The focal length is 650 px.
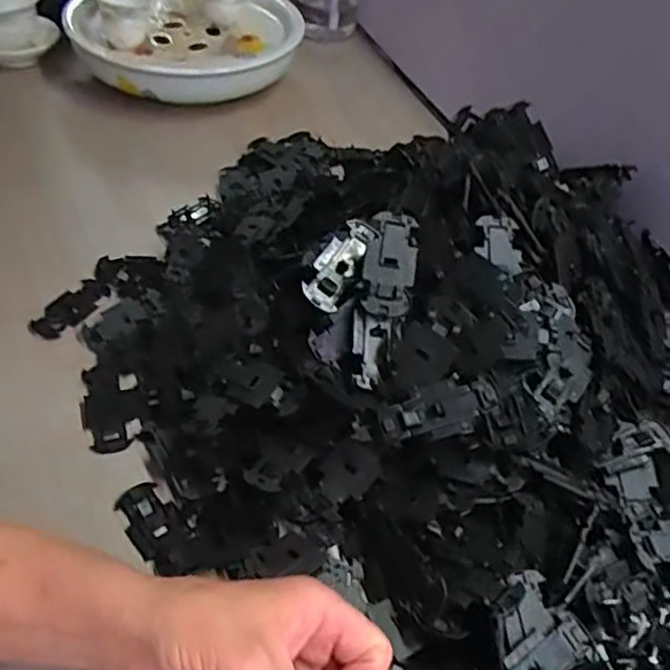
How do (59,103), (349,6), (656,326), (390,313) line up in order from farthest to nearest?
(349,6), (59,103), (656,326), (390,313)

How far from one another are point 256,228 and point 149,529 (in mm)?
257

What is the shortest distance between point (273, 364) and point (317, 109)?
1.456 feet

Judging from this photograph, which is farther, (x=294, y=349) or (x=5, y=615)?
(x=294, y=349)

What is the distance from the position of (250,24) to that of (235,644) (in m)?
0.652

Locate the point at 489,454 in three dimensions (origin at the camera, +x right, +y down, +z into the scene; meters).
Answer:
(0.088, 0.069, 0.370)

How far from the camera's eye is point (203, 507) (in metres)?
0.377

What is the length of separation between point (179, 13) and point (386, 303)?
54.9 cm

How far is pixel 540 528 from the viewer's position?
0.355 metres

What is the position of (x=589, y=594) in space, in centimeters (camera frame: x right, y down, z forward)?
(13.1, 13.5, 33.1)

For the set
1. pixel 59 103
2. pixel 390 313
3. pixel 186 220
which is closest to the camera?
pixel 390 313

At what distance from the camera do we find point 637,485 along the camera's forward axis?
1.258 feet

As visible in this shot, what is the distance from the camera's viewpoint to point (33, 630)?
27.6 centimetres

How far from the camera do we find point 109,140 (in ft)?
2.364

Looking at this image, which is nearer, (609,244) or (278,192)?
(609,244)

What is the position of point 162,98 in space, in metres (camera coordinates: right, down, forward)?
(-0.175, -0.238, 0.662)

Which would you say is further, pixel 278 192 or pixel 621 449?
pixel 278 192

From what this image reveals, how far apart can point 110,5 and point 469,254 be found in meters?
0.472

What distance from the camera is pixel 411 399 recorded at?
13.88 inches

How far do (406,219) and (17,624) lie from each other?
11.50 inches

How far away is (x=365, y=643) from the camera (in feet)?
0.924

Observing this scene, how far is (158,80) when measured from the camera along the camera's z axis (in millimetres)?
636

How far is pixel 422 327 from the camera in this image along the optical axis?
361 millimetres
